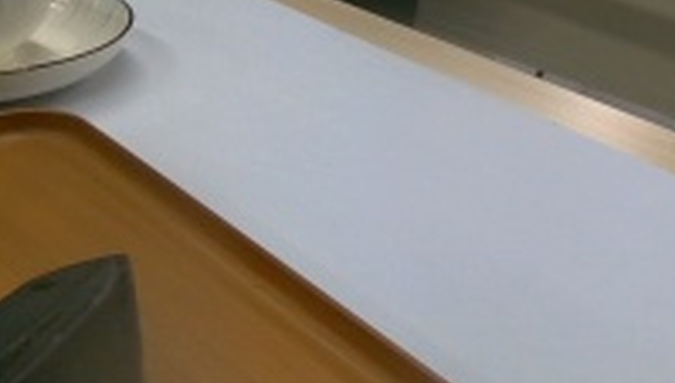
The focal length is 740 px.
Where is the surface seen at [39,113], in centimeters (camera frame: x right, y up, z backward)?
(-15.2, 4.0, -40.4)

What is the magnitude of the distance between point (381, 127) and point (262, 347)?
19.9cm

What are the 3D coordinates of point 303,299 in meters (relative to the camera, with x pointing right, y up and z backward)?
(-0.012, -0.042, -0.284)

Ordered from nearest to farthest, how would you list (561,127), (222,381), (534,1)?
1. (222,381)
2. (561,127)
3. (534,1)

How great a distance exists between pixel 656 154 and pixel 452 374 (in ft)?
0.871

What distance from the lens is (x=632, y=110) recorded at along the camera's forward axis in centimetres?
148.8

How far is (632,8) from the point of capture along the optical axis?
4.737ft

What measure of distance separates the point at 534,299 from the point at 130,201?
0.187 meters

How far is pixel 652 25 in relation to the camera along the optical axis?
1.424 metres

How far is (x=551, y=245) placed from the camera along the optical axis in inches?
13.13

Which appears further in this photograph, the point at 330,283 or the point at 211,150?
the point at 211,150

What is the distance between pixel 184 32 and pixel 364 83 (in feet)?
0.500

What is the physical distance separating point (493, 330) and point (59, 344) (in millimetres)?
233

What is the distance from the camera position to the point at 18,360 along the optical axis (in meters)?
0.065

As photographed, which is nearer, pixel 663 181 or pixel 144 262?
pixel 144 262

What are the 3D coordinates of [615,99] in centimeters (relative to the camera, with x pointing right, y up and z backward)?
(59.7, 19.7, -153.4)

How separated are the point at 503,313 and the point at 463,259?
1.53 inches

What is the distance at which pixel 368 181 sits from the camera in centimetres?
37.9

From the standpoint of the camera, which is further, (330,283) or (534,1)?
(534,1)

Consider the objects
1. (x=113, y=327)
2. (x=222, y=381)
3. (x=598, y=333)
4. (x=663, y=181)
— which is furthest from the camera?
(x=663, y=181)

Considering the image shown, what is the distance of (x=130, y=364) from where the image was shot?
0.272 feet

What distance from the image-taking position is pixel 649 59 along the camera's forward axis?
4.769 ft

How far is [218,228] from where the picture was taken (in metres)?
0.321
